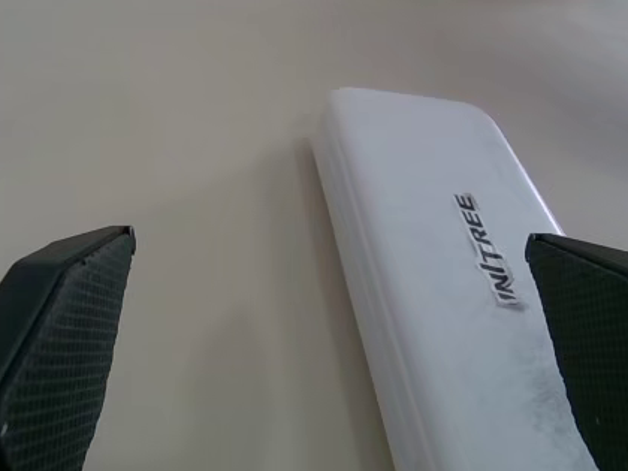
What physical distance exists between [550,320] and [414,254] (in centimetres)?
6.9

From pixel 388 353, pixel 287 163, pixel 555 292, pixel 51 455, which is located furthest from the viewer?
pixel 287 163

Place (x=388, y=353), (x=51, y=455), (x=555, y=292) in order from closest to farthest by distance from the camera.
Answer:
(x=51, y=455) < (x=555, y=292) < (x=388, y=353)

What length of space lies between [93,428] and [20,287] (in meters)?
0.02

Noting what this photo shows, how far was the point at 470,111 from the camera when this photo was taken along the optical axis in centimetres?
22.7

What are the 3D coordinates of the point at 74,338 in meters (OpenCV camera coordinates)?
(-0.030, 0.013, 0.074)

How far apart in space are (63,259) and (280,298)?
0.10m

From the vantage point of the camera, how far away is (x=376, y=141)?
0.648 ft

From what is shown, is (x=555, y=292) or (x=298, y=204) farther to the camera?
(x=298, y=204)

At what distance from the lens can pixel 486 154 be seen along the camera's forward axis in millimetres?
210

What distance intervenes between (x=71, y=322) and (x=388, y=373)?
93mm

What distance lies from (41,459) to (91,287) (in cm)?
2.4

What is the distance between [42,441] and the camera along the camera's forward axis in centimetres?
6.5

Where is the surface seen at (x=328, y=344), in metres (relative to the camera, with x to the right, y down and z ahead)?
(0.004, 0.031, 0.170)

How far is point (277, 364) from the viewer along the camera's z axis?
0.531ft

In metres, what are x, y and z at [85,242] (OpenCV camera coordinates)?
(-0.034, 0.001, 0.087)

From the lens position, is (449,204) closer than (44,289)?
No

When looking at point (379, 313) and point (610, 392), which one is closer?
point (610, 392)

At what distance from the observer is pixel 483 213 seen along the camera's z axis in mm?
187

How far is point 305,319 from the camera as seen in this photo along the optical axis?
0.572 ft

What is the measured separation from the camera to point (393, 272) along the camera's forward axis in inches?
6.28

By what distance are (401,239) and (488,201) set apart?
0.134 ft

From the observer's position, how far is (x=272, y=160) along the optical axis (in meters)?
0.21
